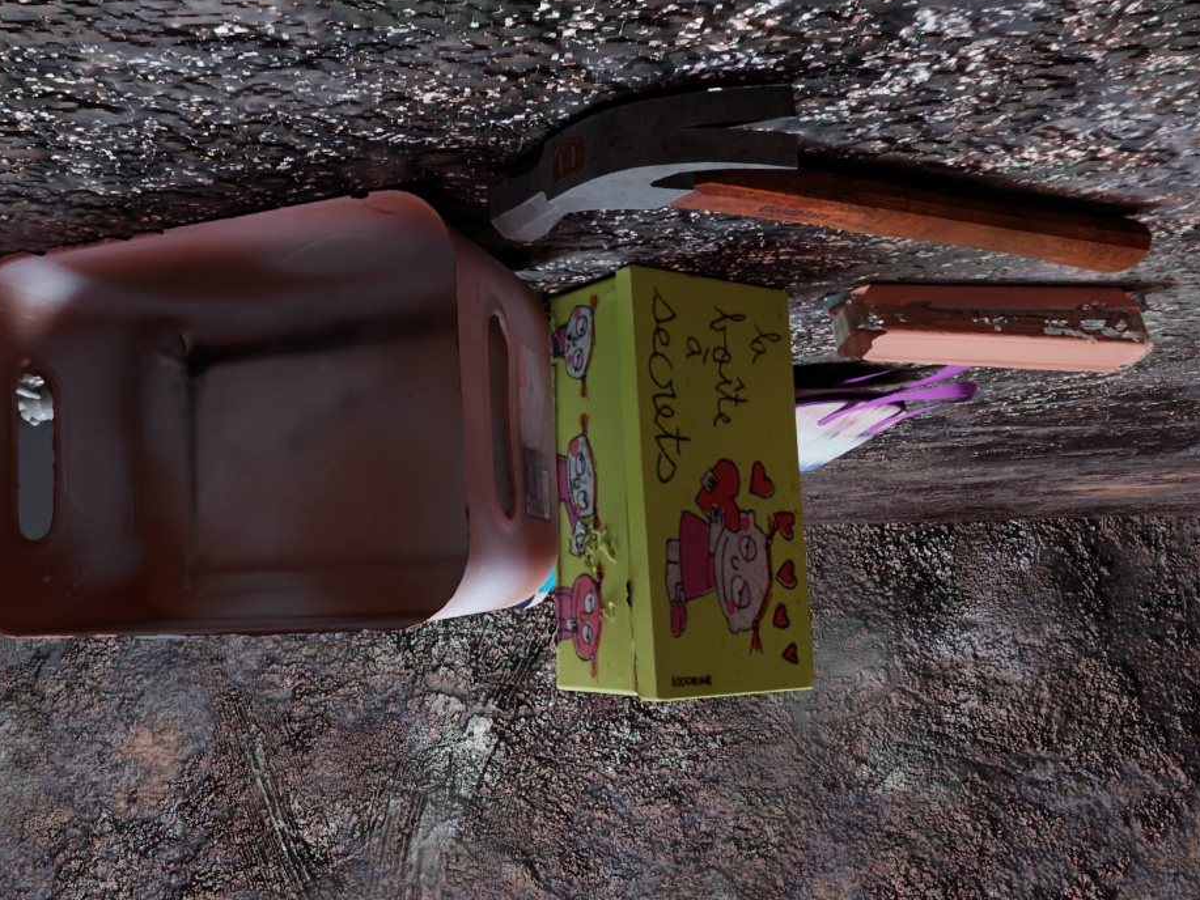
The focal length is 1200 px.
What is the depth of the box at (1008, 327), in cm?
67.7
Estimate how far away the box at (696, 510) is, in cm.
64.8
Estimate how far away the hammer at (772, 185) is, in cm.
48.8
